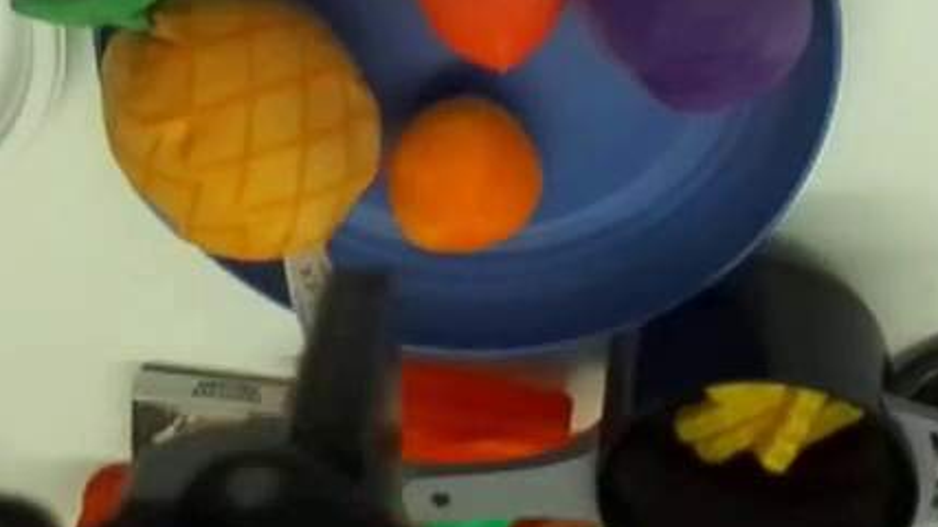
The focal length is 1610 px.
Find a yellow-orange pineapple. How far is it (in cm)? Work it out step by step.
Pixel: (238, 97)
Edges: (149, 12), (335, 229)
Apparent size = √((335 − 149)² + (229 − 12)²) = 286 px
Physical size ≈ 9.1 cm
Distance = focal length × physical size ÷ apparent size = 1610 × 9.1 ÷ 286 = 51.2 cm
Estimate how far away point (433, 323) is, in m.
0.615
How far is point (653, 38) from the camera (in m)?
0.487
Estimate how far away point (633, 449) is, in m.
0.606
